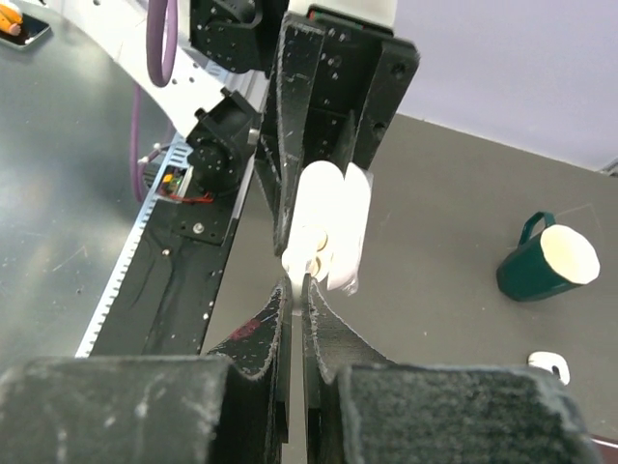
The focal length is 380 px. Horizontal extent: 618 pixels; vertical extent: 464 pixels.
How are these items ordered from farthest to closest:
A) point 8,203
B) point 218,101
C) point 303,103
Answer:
point 8,203 > point 218,101 > point 303,103

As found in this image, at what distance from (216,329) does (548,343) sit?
18.75 inches

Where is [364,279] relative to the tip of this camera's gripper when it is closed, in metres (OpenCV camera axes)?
(0.083, 0.043, 0.388)

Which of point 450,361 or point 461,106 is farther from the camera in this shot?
point 461,106

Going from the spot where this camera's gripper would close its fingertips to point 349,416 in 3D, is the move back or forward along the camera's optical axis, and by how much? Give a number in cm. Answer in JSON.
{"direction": "back", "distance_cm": 11.7}

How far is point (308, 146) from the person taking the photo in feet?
0.830

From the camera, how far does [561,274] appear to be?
1.540 ft

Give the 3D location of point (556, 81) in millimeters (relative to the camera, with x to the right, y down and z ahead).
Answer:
(435, -269, 656)

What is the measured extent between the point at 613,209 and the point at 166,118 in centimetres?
82.5

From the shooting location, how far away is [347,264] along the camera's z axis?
0.612 ft

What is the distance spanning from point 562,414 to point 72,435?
4.0cm

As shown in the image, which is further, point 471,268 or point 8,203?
point 471,268

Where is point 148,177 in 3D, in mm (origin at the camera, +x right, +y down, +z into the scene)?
(-229, -82, 537)

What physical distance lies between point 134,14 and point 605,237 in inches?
31.80

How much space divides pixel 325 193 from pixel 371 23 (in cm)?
9.7

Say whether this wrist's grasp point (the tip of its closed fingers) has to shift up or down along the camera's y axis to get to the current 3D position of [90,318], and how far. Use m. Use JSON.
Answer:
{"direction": "down", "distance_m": 0.077}

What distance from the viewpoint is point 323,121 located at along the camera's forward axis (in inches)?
9.38

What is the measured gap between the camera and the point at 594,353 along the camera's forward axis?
55.9 centimetres

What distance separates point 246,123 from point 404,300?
31.8cm

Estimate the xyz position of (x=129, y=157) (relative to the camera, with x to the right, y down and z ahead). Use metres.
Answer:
(-0.259, -0.113, 0.545)

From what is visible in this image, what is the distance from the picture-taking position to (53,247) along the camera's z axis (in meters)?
0.462

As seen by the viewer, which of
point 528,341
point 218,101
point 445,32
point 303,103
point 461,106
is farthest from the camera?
point 461,106

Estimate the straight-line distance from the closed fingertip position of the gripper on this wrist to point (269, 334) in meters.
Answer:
0.060

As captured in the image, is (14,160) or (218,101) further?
(14,160)

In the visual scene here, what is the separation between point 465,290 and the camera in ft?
1.848

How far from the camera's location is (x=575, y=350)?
0.555m

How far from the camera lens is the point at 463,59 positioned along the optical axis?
653 mm
